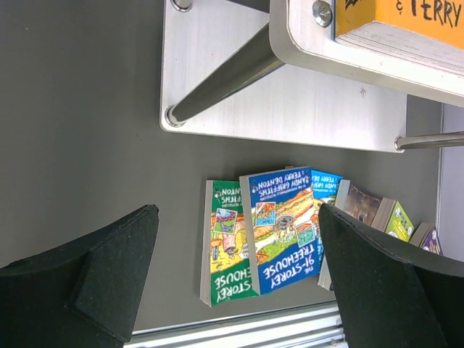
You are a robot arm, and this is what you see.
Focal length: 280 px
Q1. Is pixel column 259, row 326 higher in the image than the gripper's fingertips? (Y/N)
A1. N

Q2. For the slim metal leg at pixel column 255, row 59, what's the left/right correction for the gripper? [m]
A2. Right by 0.010 meters

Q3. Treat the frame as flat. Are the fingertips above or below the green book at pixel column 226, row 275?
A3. Above

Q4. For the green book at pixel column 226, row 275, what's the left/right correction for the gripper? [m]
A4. Left by 0.017 meters

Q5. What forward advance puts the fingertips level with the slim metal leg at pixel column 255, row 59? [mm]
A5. 82 millimeters

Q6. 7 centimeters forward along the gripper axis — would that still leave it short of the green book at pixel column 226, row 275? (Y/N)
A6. Y

